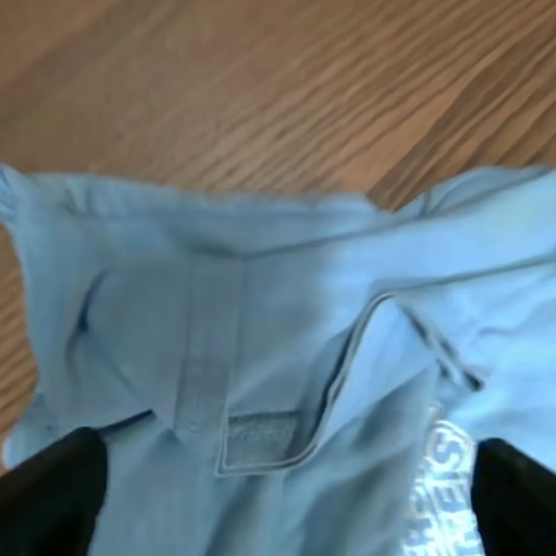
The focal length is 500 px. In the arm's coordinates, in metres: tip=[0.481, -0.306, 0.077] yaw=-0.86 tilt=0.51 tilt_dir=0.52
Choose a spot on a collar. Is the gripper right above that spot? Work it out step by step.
Collar: pixel (261, 371)
Going straight down, the gripper lands at: (267, 391)
Offset right in the image ≈ -0.001 m
Offset up in the image ≈ 0.006 m
Image right, in the arm's axes = (cos(yaw), sin(yaw)) = (cos(-0.86), sin(-0.86)) = (0.652, -0.758)
Image up, in the arm's axes = (-sin(yaw), cos(yaw)) = (0.758, 0.652)
Move = offset right × image right + offset up × image up = -0.001 × (0.652, -0.758) + 0.006 × (0.758, 0.652) = (0.004, 0.005) m
Target = tip + move = (0.481, -0.306) + (0.004, 0.005) = (0.485, -0.301) m
Length of the move = √(0.004² + 0.005²) = 0.006 m
Lined up (within 0.02 m)? 0.006 < 0.02, so yes
